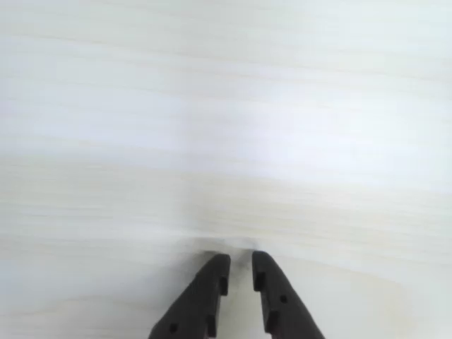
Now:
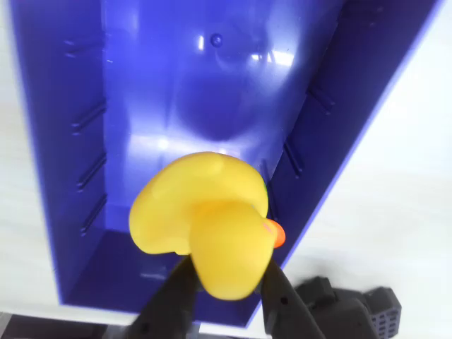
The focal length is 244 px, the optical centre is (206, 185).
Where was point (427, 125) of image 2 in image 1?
[255, 74]
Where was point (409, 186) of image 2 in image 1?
[263, 161]
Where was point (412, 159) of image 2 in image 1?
[252, 122]
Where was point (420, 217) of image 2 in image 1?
[300, 209]
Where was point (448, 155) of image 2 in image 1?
[303, 111]
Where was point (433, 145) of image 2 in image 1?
[274, 99]
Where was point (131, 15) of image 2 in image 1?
out of view
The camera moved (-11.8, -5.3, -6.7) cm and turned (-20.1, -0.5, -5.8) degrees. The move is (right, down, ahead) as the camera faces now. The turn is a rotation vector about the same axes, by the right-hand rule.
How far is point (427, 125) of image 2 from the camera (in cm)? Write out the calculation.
Match in image 1: (255, 74)
Lens distortion: small
Corrected for the turn = (255, 74) rotated by (20.1, 0.5, 5.8) degrees = (290, -47)
Parallax in y = -47 - 125 = -172 px
Pixels from centre = -47 - 185 = -232 px
Depth = (focal length · move down - pixels from centre · move ahead) / parallax = (244 · (-5.3) - (-232) · (-6.7)) / (-172) = (-1293.2 - 1554.4) / (-172) = -2847.6 / (-172) = 16.6 cm
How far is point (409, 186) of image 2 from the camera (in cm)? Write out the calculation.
Match in image 1: (263, 161)
Lens distortion: small
Corrected for the turn = (263, 161) rotated by (20.1, 0.5, 5.8) degrees = (278, 74)
Parallax in x = 278 - 409 = -131 px
Pixels from centre = 278 - 206 = 72 px
Depth = (focal length · move right - pixels from centre · move ahead) / parallax = (244 · (-11.8) - 72 · (-6.7)) / (-131) = (-2879.2 - (-482.4)) / (-131) = -2396.8 / (-131) = 18.3 cm
